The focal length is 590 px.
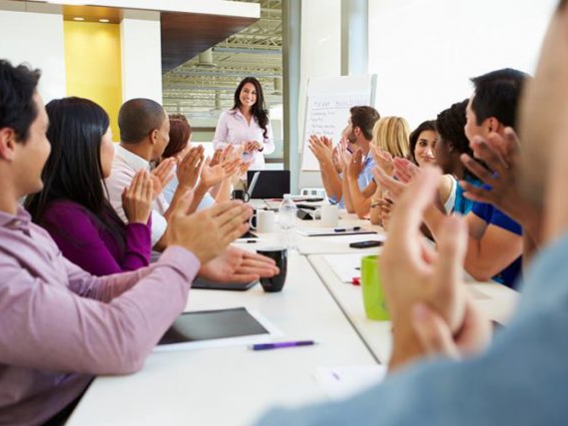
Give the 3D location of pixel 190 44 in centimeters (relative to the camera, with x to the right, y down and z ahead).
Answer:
(-117, -210, 739)

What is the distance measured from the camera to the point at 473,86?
1.96m

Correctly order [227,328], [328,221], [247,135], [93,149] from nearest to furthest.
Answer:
1. [227,328]
2. [93,149]
3. [328,221]
4. [247,135]

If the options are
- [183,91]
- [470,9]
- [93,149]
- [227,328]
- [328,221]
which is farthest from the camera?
[183,91]

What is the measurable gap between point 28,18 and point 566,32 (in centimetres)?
592

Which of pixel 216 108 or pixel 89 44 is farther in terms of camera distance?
pixel 216 108

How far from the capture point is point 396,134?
11.9ft

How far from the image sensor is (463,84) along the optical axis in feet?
13.3

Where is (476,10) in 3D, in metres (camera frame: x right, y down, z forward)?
(1.25, -1.32, 3.87)

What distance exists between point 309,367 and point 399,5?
15.3ft

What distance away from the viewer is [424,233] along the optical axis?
242 centimetres

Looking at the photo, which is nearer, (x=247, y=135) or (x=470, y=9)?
(x=470, y=9)

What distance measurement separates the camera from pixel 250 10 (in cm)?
611

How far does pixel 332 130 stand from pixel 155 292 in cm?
486

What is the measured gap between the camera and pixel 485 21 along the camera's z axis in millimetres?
3759

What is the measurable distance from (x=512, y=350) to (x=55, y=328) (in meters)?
0.84

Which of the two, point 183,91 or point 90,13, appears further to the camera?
point 183,91

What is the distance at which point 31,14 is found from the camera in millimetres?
5436

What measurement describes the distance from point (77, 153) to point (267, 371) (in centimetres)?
103

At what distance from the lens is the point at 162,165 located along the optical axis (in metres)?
2.09

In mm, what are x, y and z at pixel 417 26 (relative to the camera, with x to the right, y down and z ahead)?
(1069, -1492, 4755)

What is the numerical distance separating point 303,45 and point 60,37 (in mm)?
2923

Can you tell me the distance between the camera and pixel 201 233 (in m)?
1.20
